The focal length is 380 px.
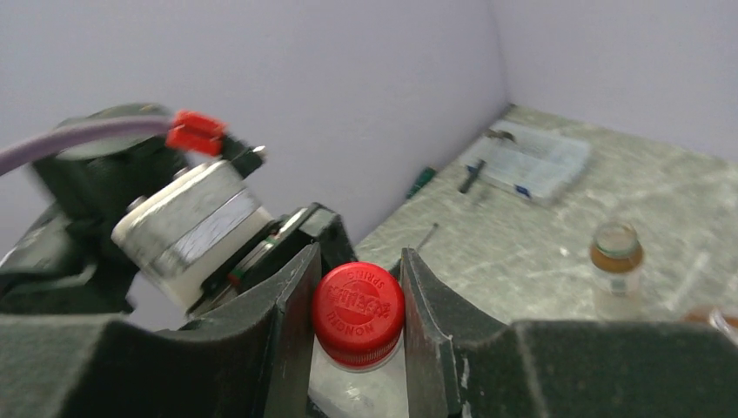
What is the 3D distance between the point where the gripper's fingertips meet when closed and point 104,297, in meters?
0.18

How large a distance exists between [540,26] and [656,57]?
0.683ft

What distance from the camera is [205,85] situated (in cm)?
55.4

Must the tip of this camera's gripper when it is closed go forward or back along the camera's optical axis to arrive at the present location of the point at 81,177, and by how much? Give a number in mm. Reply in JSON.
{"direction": "forward", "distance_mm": 38}

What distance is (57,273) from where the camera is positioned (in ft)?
0.72

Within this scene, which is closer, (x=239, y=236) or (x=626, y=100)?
(x=239, y=236)

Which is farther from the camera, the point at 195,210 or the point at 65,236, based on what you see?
the point at 65,236

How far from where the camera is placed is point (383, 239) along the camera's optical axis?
0.77 meters

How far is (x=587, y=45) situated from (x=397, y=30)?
1.079 ft

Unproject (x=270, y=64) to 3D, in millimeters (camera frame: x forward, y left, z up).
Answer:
(589, 165, 224)

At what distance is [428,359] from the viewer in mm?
68

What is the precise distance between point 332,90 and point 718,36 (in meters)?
0.55

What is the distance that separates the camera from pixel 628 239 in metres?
0.39

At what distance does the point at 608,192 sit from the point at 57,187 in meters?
0.70

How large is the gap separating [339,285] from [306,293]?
1.3 centimetres

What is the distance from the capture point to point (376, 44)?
2.194 feet

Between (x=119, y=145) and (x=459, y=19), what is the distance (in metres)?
0.71

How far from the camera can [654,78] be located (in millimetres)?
586

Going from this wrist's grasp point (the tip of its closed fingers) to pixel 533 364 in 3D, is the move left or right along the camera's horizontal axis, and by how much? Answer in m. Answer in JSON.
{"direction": "right", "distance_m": 0.019}

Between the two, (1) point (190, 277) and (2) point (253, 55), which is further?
(2) point (253, 55)

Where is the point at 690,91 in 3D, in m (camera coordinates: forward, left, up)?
(0.555, -0.468, 0.173)

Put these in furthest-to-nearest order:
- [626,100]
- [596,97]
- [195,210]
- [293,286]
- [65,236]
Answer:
[596,97]
[626,100]
[65,236]
[195,210]
[293,286]

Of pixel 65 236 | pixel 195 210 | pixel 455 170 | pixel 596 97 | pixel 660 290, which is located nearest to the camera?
pixel 195 210

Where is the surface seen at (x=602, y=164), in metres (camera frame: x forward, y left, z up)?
(0.664, -0.402, 0.076)

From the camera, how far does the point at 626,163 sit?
0.64 meters

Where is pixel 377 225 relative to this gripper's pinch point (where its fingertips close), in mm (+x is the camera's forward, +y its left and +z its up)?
(694, -9, -23)

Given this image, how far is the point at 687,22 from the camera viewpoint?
1.650 ft
